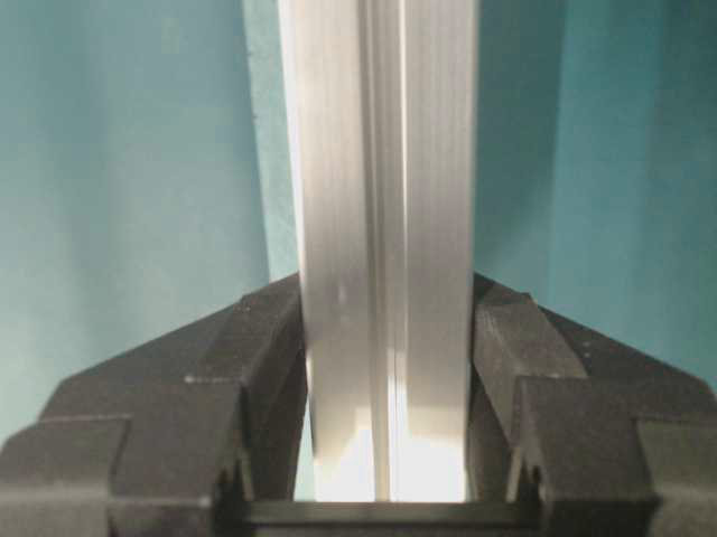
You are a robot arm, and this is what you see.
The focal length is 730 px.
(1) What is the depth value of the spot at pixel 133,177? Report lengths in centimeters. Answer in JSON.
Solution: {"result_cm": 24.4}
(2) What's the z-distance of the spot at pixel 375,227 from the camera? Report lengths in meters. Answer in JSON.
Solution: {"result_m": 0.119}
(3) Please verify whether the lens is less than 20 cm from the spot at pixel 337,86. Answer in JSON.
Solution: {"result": true}
